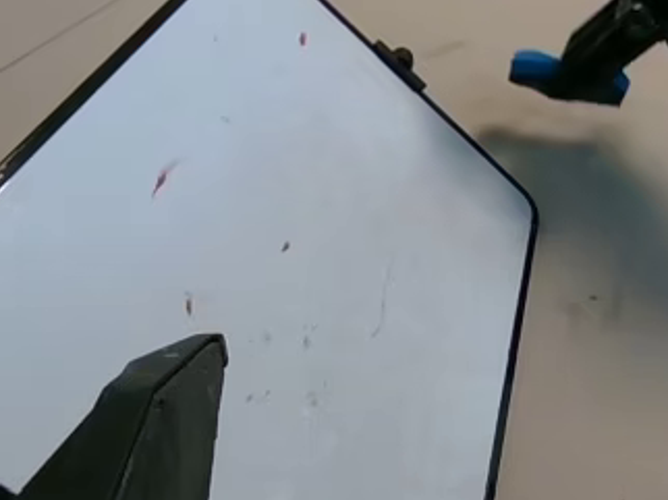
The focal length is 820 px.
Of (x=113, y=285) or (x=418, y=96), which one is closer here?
(x=113, y=285)

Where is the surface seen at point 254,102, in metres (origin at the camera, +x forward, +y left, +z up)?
(0.340, 0.031, 0.058)

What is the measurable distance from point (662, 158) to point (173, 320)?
1.144 feet

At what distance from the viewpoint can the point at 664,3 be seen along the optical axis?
419 millimetres

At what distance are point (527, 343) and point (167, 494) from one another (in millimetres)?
302

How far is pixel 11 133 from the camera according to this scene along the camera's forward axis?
1.697 feet

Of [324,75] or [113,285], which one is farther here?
[324,75]

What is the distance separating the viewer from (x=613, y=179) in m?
0.48

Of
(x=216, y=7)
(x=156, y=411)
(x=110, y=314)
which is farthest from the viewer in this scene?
(x=216, y=7)

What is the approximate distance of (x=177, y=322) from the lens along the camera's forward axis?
26.3 cm

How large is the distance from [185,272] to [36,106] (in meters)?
0.32

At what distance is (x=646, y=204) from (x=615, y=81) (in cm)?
7.5

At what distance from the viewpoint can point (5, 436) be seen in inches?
8.34

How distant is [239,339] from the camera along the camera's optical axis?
0.28m

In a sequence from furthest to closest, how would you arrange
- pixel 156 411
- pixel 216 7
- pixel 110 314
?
pixel 216 7, pixel 110 314, pixel 156 411

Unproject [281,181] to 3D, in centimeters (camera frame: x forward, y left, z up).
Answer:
(32.6, 2.0, 2.6)

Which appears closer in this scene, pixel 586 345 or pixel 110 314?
pixel 110 314

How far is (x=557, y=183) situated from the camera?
1.561ft

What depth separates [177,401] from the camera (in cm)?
10.7

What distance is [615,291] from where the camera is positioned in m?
0.41

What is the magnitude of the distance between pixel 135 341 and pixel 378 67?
0.707ft

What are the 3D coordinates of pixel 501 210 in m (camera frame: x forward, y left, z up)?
(0.420, -0.086, 0.020)

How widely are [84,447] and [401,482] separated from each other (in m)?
0.21
